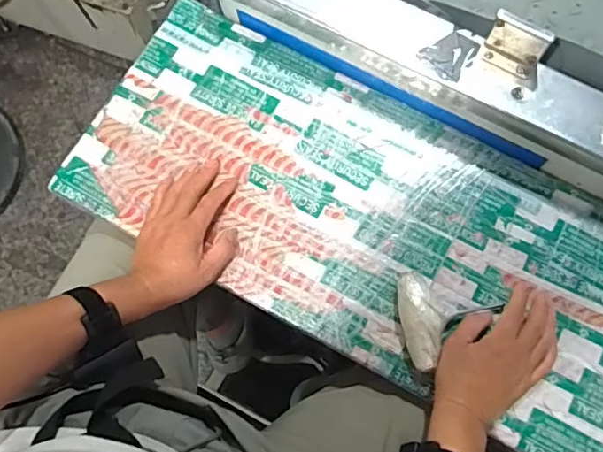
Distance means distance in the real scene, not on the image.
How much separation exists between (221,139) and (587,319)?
501 mm

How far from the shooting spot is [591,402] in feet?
1.896

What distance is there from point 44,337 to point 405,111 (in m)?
0.484

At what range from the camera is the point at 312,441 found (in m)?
0.588

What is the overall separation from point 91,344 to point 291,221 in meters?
0.260

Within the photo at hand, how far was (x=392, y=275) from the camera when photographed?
62.6cm

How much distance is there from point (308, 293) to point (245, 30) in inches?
14.42

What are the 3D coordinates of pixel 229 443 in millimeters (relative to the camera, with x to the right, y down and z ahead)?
(-75, 229, 556)

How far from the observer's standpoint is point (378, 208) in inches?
25.47

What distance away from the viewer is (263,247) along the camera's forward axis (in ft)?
2.118

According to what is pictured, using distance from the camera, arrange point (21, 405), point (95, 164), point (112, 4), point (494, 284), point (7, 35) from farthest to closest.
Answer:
1. point (7, 35)
2. point (112, 4)
3. point (95, 164)
4. point (494, 284)
5. point (21, 405)

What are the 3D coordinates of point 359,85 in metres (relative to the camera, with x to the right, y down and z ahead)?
(0.078, -0.187, 0.689)

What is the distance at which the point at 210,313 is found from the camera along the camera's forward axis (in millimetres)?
948

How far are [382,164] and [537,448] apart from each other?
0.376m

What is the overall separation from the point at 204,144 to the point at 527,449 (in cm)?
53.0

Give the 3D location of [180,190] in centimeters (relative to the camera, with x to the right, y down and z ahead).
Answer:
(-14.6, -4.3, 64.5)

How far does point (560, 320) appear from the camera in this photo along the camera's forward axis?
60.1 cm

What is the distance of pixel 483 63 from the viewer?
0.599 m

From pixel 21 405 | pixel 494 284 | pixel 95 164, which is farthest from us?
pixel 95 164

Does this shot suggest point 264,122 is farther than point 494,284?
Yes

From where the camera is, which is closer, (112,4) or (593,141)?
(593,141)

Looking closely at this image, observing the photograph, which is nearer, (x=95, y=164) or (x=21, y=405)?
(x=21, y=405)

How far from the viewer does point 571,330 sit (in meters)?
0.597
